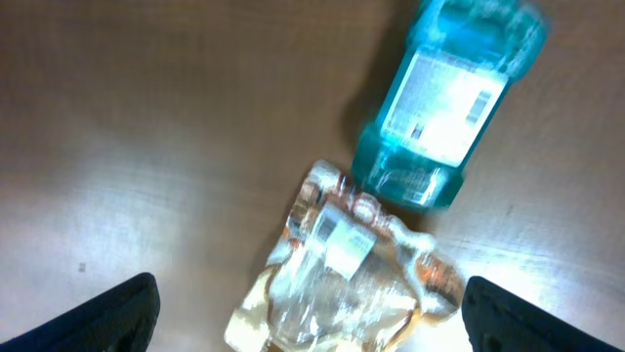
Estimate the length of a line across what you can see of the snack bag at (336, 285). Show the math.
Actual size ≈ 13.4 cm
Edge pixels: (272, 251), (414, 327)
Apparent size = √((414 − 272)² + (327 − 251)²) = 161 px
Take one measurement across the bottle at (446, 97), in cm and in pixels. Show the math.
Actual size ≈ 6.4 cm
Edge pixels: (396, 74), (490, 118)
Apparent size = √((490 − 396)² + (118 − 74)²) = 104 px
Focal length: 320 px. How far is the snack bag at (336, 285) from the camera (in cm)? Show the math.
Distance = focal length × actual size ÷ apparent size = 320 × 13.4 ÷ 161 = 26.6 cm
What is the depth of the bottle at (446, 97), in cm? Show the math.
Distance = focal length × actual size ÷ apparent size = 320 × 6.4 ÷ 104 = 19.7 cm
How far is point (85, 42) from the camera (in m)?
0.276
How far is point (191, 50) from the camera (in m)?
0.258
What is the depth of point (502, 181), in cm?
23.8
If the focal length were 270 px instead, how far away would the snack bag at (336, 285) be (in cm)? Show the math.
Distance = focal length × actual size ÷ apparent size = 270 × 13.4 ÷ 161 = 22.5 cm
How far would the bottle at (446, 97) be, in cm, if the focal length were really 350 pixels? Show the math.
Distance = focal length × actual size ÷ apparent size = 350 × 6.4 ÷ 104 = 21.5 cm
